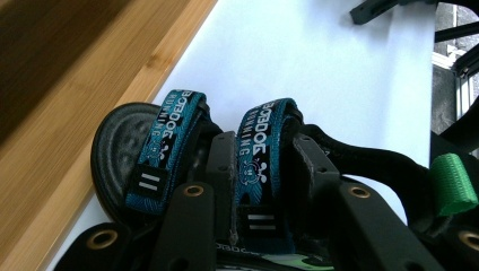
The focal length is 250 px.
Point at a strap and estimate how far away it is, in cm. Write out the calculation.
Location: (170, 141)
Opposite edges: (140, 211), (195, 93)
Size in pixels = √((195 − 140)² + (211 − 93)²) = 130 px
True size ≈ 5.2 cm
Depth = focal length × true size / size in pixels = 250 × 5.2 / 130 = 10.0 cm
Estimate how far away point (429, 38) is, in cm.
27.7
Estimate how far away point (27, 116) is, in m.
0.181
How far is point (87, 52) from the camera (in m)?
0.209
